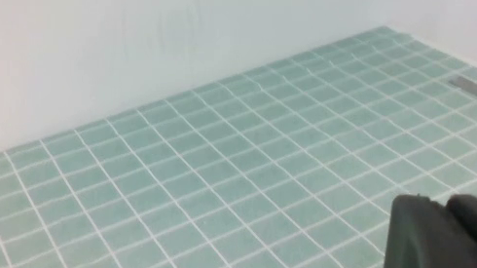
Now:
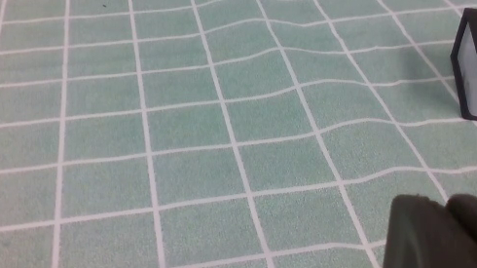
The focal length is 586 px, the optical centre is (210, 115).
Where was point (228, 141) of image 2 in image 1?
out of view
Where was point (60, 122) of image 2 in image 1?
out of view
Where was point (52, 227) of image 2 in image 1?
out of view
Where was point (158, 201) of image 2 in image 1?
out of view
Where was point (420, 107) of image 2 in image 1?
out of view
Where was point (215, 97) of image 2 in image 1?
out of view
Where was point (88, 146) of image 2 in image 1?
out of view
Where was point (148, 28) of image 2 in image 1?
out of view
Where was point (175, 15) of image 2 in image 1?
out of view
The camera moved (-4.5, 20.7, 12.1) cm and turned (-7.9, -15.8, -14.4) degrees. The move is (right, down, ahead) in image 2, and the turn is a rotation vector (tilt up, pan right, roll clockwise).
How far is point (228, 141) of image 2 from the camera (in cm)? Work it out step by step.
Match in image 1: out of view, so can't triangulate
Depth ≈ 33.5 cm
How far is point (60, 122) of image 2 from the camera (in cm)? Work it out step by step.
Match in image 1: out of view, so can't triangulate
Depth ≈ 35.3 cm
